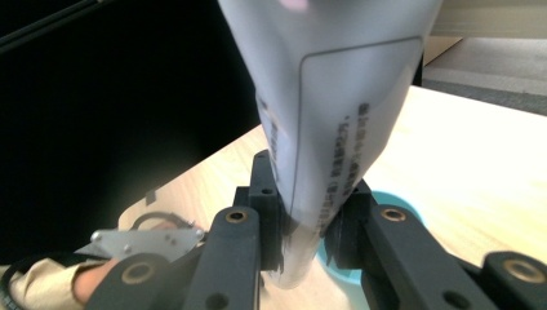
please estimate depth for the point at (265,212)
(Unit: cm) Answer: It's about 8.0 cm away.
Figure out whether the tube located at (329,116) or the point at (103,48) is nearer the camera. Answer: Pretty sure it's the tube located at (329,116).
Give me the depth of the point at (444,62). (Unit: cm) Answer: Roughly 174.9 cm from the viewpoint.
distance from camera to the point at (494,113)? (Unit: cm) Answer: The point at (494,113) sits about 39.4 cm away.
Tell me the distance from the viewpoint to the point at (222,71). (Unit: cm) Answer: Somewhere near 75.8 cm.
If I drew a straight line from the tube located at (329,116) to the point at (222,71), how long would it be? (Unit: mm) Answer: roughly 758 mm
